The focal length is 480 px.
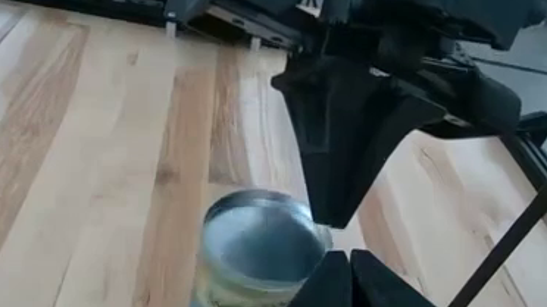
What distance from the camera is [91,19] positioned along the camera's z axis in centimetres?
61.2

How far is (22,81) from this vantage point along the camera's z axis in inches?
18.74

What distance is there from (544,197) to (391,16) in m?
0.119

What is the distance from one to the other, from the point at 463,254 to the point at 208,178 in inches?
9.19

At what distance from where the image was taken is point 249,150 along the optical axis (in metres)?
0.463

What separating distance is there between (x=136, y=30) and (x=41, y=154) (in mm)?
268

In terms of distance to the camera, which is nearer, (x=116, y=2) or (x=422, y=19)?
(x=422, y=19)

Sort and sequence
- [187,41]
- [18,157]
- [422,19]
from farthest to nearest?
[187,41] → [18,157] → [422,19]

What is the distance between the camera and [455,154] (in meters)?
0.534

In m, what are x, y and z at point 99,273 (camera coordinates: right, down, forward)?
(-0.116, 0.081, 0.317)

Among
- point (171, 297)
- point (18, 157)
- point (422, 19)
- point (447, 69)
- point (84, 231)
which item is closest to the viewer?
point (422, 19)

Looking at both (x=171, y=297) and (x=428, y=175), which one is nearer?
(x=171, y=297)

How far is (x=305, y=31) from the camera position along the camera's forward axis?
208 mm

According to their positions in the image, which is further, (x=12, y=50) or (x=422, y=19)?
(x=12, y=50)

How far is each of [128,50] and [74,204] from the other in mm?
260

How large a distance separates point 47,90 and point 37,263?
0.217 meters

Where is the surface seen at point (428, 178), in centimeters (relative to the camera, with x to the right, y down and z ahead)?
(16.1, 2.6, 48.5)

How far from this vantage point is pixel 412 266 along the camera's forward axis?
37.9cm

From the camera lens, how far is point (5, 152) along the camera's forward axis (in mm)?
393

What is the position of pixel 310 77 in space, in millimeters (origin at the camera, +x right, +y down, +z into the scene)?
(19, -37, 238)

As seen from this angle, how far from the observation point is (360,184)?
0.807ft

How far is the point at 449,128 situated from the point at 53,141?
0.323 metres

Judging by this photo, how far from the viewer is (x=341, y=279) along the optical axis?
0.085 meters
